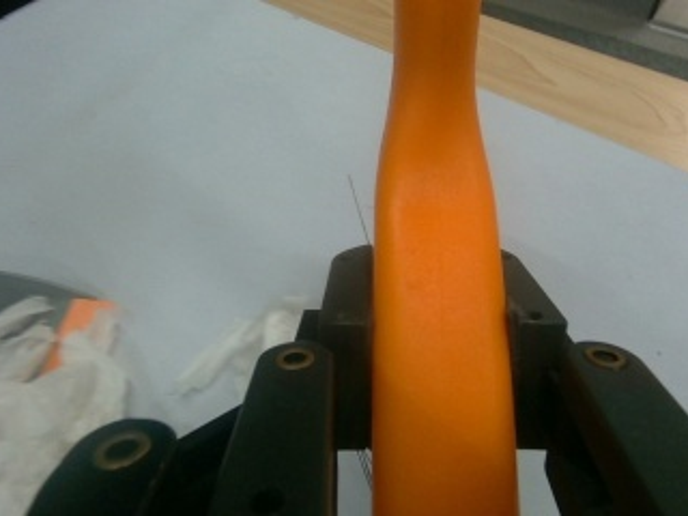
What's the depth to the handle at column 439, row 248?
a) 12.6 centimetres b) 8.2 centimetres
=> b
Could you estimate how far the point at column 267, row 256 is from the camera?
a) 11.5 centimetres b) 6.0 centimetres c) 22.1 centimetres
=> c
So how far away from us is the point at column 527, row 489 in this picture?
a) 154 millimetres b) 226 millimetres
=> a
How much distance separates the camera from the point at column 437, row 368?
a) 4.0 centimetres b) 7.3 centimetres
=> b
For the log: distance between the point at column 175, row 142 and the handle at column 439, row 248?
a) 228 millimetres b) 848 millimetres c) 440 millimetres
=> a
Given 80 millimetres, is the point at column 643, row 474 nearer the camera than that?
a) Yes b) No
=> a
